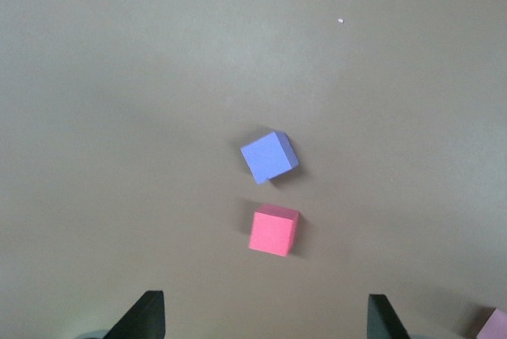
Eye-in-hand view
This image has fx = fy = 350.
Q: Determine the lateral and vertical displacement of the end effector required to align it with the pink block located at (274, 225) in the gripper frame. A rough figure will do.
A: The alignment correction needed for the pink block located at (274, 225) in gripper coordinates is 11 millimetres to the left and 36 millimetres down.
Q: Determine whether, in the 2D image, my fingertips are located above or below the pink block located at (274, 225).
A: In the 2D image, the fingertips are below the pink block located at (274, 225).
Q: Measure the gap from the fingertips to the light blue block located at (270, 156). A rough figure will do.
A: It measures 357 millimetres.
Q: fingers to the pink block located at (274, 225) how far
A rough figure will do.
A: Distance is 357 millimetres.
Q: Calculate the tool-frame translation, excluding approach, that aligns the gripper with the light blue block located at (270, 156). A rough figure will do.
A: Move 16 millimetres to the left and 67 millimetres up.
